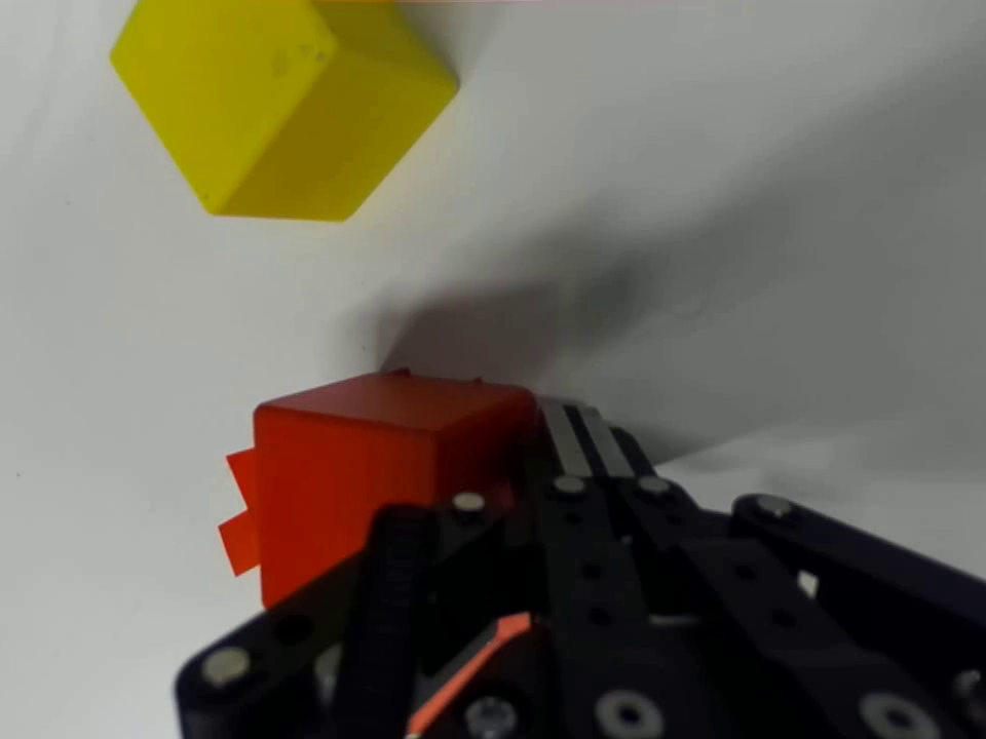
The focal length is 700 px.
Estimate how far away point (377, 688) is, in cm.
7.9
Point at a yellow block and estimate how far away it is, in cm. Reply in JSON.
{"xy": [291, 90], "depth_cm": 13.9}
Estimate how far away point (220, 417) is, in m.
0.237
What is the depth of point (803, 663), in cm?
7.6
